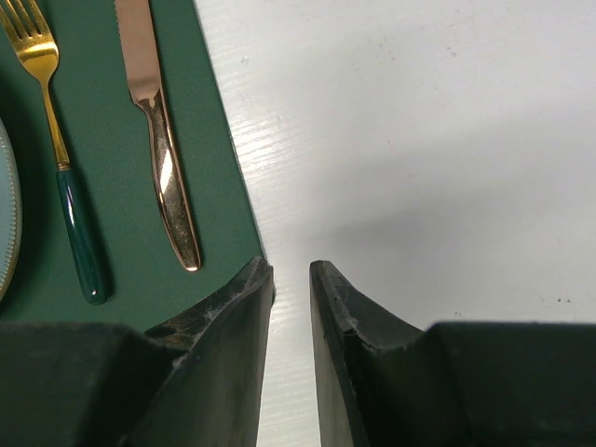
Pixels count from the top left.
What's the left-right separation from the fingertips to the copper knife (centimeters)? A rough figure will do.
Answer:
8 centimetres left
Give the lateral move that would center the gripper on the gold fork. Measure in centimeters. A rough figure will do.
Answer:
14 centimetres left
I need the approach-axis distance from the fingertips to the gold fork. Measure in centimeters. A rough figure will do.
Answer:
About 13 centimetres
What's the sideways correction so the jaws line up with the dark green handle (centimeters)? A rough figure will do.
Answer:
12 centimetres left
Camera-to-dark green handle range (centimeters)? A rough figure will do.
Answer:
About 21 centimetres
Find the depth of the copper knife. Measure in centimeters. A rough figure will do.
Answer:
About 20 centimetres
